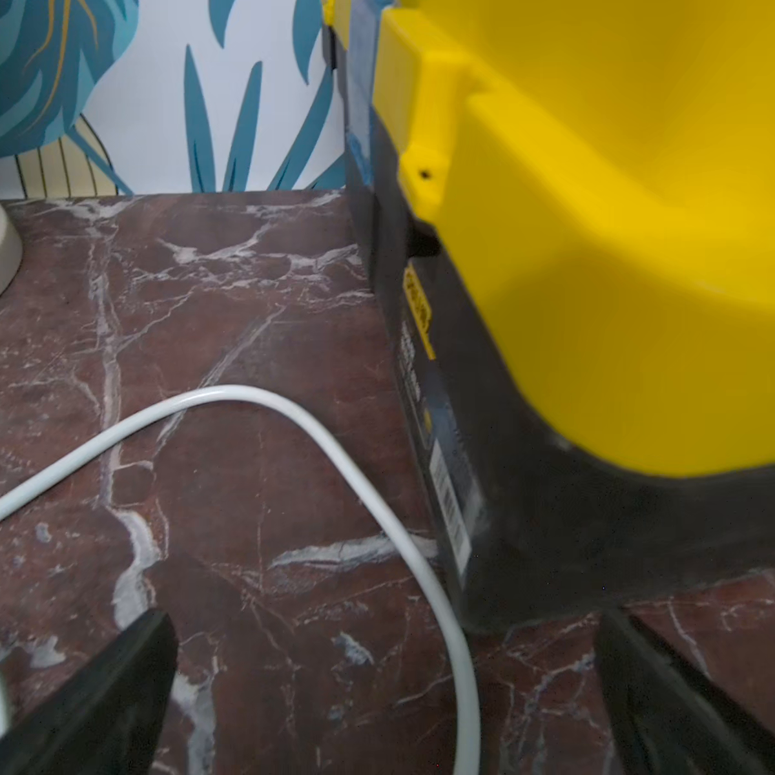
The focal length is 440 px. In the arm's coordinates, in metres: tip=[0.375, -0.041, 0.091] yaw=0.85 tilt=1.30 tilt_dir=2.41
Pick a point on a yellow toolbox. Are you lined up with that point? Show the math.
Yellow toolbox: at (715, 234)
Spot straight below the gripper: (374, 721)
Error right in the picture: about 0.030 m
Error up in the picture: about 0.007 m
Picture right, in the arm's axes = (cos(yaw), sin(yaw)) = (cos(0.85), sin(0.85)) = (0.660, 0.751)
Picture up, in the arm's axes = (-sin(yaw), cos(yaw)) = (-0.751, 0.660)
Move = error right * picture right + error up * picture up = 0.030 * (0.660, 0.751) + 0.007 * (-0.751, 0.660) = (0.015, 0.027) m
Target = tip + move = (0.375, -0.041) + (0.015, 0.027) = (0.390, -0.014) m
Length of the move = sqrt(0.015^2 + 0.027^2) = 0.031 m
Lined up (within 0.02 m)? 0.031 >= 0.02, so no
